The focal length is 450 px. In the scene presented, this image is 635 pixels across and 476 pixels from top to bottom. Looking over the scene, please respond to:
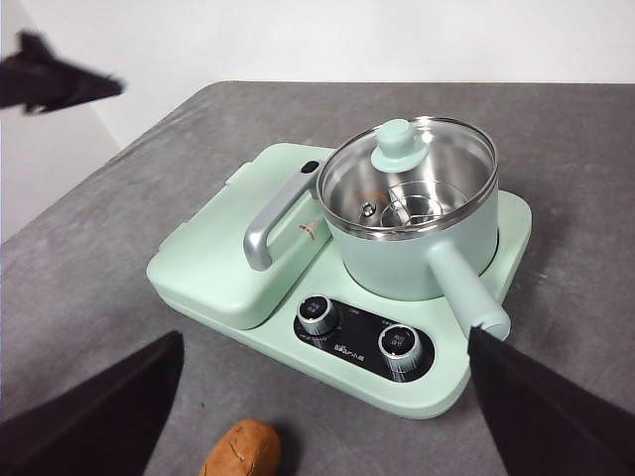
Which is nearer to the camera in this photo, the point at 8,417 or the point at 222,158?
the point at 8,417

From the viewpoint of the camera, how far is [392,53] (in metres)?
0.80

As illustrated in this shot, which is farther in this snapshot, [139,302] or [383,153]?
[139,302]

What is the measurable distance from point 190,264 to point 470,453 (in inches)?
12.61

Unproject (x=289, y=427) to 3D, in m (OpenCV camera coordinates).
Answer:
(-0.033, 0.175, 0.411)

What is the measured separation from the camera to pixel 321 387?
1.412ft

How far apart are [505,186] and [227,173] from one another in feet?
1.47

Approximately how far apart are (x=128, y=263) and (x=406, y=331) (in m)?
0.47

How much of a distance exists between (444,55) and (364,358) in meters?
0.58

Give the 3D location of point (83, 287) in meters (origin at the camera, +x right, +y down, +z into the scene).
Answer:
(-0.350, 0.073, 0.651)

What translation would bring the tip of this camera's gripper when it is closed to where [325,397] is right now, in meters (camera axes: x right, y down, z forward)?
(-0.001, 0.122, 0.299)

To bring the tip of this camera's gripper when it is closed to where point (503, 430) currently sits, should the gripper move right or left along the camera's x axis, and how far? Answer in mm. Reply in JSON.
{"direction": "right", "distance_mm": 40}

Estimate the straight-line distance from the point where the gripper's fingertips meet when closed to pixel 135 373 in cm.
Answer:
5.0

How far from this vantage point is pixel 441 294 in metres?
0.39

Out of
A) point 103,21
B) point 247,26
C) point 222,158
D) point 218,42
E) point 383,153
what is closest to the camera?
point 383,153

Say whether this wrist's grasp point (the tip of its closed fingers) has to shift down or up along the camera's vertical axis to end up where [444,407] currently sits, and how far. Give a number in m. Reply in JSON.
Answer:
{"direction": "down", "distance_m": 0.100}

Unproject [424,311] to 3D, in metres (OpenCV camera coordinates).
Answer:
(0.086, 0.066, 0.392)

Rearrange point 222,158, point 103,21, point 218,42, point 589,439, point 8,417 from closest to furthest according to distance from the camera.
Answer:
point 589,439
point 8,417
point 222,158
point 218,42
point 103,21

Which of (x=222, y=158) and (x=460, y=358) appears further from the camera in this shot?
(x=222, y=158)

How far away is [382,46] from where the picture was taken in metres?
0.81

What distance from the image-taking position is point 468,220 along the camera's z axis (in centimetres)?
35.1

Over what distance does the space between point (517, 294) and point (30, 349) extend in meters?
0.60

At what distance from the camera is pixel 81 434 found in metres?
0.08

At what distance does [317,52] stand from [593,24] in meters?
0.48

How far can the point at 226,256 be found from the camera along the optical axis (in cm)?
47.0

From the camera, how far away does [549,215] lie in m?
0.50

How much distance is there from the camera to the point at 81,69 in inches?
12.30
